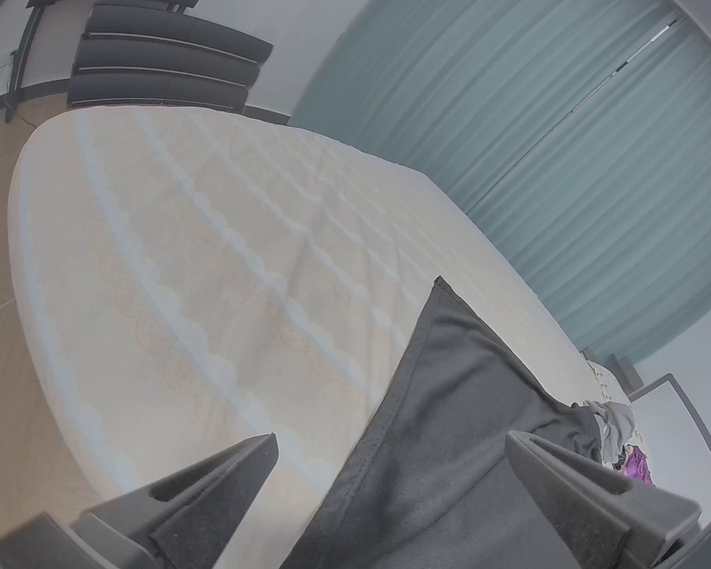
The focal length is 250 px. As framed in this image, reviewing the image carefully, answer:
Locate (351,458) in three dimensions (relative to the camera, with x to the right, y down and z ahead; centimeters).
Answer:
(-0.5, 10.6, 13.1)

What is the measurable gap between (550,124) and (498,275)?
45.99 inches

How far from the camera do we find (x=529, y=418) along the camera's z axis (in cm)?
26.5

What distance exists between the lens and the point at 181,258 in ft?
0.541

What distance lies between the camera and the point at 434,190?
1.104m

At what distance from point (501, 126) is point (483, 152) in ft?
0.651

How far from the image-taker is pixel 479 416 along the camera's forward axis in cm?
21.3

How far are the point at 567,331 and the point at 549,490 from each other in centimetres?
191.2

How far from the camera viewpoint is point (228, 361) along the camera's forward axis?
139mm

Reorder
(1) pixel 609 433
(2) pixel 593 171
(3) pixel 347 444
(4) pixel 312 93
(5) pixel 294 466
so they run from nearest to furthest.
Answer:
(5) pixel 294 466 → (3) pixel 347 444 → (1) pixel 609 433 → (2) pixel 593 171 → (4) pixel 312 93

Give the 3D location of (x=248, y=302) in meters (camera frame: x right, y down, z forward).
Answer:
(-0.077, 0.011, 0.174)

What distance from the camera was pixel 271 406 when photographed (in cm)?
13.5

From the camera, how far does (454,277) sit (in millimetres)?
440

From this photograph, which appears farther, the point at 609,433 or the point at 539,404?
the point at 609,433

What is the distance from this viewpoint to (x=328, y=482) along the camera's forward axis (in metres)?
0.118

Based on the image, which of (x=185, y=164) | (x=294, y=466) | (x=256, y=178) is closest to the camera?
(x=294, y=466)

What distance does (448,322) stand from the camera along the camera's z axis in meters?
0.309

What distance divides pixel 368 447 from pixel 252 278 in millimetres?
148

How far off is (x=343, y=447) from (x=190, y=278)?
15.3 centimetres

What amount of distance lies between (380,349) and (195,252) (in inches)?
6.66

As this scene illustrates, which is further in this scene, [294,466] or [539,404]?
[539,404]

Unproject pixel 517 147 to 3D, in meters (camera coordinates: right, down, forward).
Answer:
(0.928, -0.855, 1.209)

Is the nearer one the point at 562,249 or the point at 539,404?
the point at 539,404
